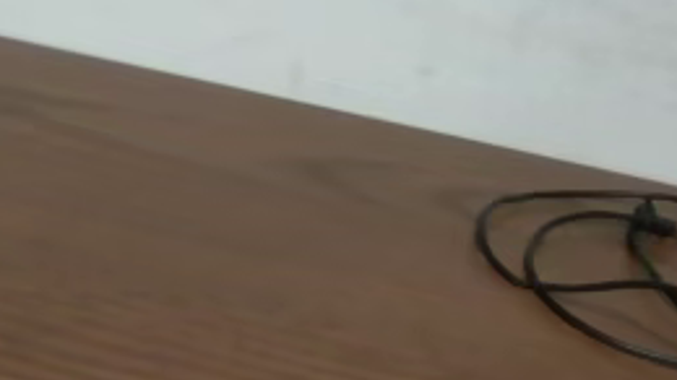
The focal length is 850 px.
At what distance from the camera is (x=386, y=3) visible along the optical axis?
0.587 metres

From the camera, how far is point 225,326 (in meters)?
0.386

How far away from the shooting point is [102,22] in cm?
61.4

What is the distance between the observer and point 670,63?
1.913 feet

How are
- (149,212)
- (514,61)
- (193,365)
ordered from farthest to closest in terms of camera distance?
1. (514,61)
2. (149,212)
3. (193,365)

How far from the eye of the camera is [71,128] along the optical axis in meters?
0.526

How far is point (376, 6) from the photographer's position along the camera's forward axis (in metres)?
0.589

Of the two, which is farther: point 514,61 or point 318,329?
point 514,61

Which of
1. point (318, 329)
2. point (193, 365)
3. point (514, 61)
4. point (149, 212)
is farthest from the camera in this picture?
point (514, 61)

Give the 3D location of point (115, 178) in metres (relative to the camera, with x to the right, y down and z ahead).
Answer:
(-0.124, -0.006, 0.483)

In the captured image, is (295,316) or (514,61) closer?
(295,316)

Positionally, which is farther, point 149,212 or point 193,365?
point 149,212

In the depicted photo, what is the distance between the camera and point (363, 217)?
49.5 cm

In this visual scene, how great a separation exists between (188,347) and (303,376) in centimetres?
5.2

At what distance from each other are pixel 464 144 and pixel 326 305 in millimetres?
237

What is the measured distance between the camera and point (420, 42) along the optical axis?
59.6 cm

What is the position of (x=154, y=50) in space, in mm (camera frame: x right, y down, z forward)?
(-130, -98, 618)

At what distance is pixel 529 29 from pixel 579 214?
0.134m

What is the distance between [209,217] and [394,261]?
10.4 cm

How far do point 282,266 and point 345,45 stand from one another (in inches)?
8.64

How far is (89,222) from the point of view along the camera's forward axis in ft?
1.449

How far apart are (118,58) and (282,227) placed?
0.230 m

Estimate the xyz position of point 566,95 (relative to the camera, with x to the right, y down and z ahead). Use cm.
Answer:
(16.2, -6.6, 60.0)
